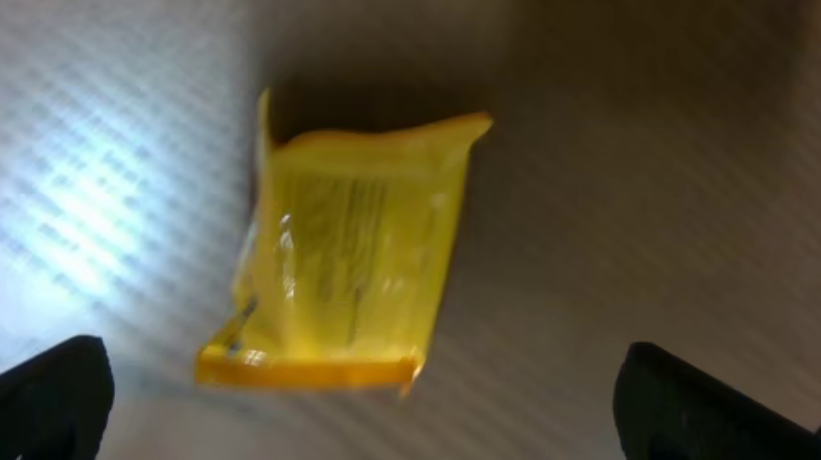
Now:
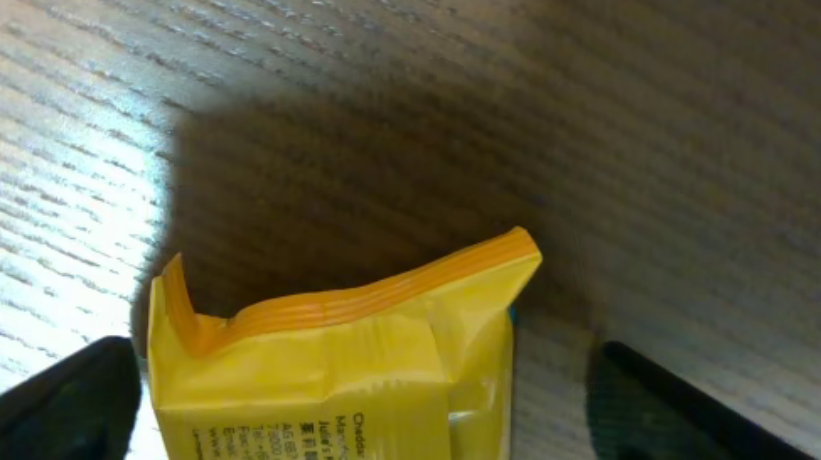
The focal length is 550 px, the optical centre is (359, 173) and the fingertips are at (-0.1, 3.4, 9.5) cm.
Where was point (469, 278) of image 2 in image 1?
[447, 132]
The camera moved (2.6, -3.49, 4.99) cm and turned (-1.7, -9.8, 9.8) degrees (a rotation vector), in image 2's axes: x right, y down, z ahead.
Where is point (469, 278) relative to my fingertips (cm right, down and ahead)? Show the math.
In image 1: (447, 132)
Lens distortion: small
With the camera's turn undone = (447, 132) rotated by (1.7, 9.8, -9.8) degrees = (537, 90)
Parallax in y = 90 − 278 = -188 px
Pixels from centre = 90 − 173 = -83 px
Depth = (focal length × move down − pixels from centre × move ahead) / parallax = (550 × (-3.49) − (-83) × 4.99) / (-188) = (-1919.5 − (-414.17)) / (-188) = -1505.33 / (-188) = 8.0 cm
Right of the camera = (x − centre x) × depth / focal length = (469 − 359) × 8.0 / 550 = 1.6 cm
Down from the camera = (y − centre y) × depth / focal length = (278 − 173) × 8.0 / 550 = 1.5 cm
From the fingertips = (right, down, depth) − fingertips = (1.6, 1.5, 8.0) − (-0.1, 3.4, 9.5) = (1.7, -1.9, -1.5) cm
Between the fingers? no
